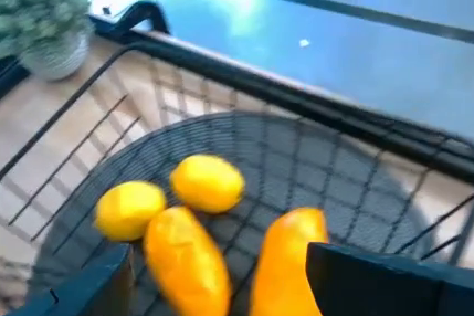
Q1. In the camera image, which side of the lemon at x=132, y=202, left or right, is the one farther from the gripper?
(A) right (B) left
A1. B

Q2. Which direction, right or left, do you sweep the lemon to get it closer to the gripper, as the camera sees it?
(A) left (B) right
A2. B

